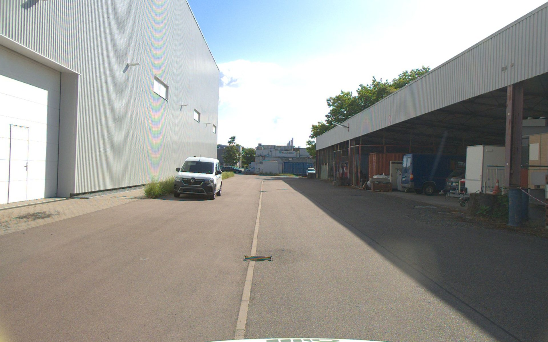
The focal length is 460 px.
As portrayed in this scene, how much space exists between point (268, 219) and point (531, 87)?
48.3 feet

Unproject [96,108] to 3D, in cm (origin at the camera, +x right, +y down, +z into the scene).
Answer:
(-747, -235, 1887)

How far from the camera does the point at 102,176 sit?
65.2 feet

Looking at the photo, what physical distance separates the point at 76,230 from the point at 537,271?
864 cm

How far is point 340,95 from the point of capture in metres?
75.8

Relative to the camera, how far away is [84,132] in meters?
17.7

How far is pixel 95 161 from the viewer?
18973 mm

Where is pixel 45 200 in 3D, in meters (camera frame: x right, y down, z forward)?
(-7.88, 1.05, 15.58)

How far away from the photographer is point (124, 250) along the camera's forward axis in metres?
8.02

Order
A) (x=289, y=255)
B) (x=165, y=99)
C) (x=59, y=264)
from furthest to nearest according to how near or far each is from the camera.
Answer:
(x=165, y=99) → (x=289, y=255) → (x=59, y=264)

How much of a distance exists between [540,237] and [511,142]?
4.47 m

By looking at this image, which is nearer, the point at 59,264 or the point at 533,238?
the point at 59,264

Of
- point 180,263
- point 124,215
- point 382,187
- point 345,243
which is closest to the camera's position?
point 180,263

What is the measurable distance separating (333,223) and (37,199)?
10040 mm

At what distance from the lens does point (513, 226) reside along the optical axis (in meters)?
11.9

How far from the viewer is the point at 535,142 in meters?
16.0

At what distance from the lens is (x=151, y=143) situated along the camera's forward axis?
28309mm

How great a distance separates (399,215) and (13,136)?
40.1 feet

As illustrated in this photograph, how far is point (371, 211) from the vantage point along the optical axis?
16.2 meters

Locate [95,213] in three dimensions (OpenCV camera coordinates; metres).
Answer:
(-5.22, 1.22, 13.12)

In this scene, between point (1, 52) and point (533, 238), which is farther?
point (1, 52)

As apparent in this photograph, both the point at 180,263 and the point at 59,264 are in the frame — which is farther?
the point at 180,263

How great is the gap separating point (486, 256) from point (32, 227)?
9.06 m
